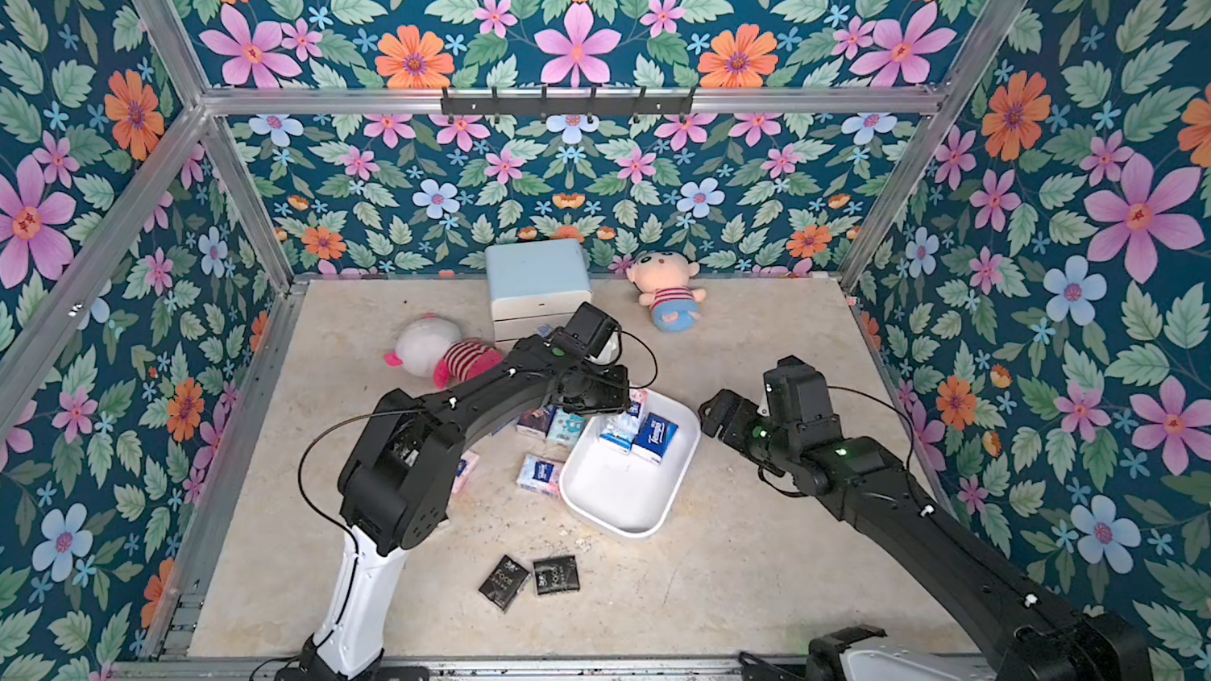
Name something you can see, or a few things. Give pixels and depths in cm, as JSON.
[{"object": "black packet", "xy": [507, 576], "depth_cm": 83.0}, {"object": "black hook rail", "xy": [495, 106], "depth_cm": 93.9}, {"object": "black packet", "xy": [553, 575], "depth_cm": 83.3}]
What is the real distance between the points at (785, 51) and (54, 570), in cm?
120.8
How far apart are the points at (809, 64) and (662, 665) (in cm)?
90.4
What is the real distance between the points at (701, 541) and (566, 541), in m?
0.204
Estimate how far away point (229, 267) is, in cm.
108.2
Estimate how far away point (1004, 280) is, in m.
0.864
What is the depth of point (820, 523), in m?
0.903
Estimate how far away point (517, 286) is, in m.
1.000
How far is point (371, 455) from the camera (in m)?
0.558
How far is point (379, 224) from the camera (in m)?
1.162
